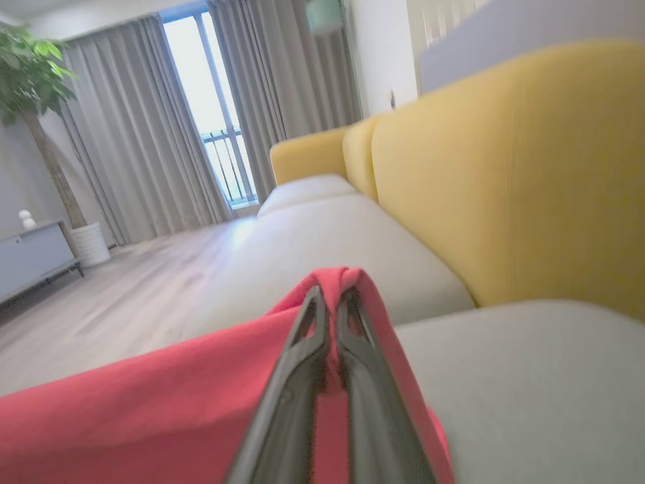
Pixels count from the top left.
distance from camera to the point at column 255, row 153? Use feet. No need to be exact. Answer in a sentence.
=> The camera is separated from the point at column 255, row 153 by 12 ft.
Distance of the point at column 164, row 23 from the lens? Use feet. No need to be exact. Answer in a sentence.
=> The estimated depth of the point at column 164, row 23 from the camera is 11 ft.
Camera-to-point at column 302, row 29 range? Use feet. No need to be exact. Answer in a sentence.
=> From the lens, the point at column 302, row 29 is about 11 ft away.
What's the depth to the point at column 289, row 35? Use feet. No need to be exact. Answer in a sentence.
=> The depth of the point at column 289, row 35 is 11 ft.
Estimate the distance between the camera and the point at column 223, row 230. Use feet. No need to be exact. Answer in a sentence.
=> The point at column 223, row 230 is at a depth of 11 ft.
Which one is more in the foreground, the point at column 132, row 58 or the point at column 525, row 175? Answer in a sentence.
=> Of the point at column 132, row 58 and the point at column 525, row 175, the one in front from the camera's view is the point at column 525, row 175.
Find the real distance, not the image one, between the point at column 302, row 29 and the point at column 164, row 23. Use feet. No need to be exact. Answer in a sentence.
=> The real-world distance between the point at column 302, row 29 and the point at column 164, row 23 is approximately 4 ft.
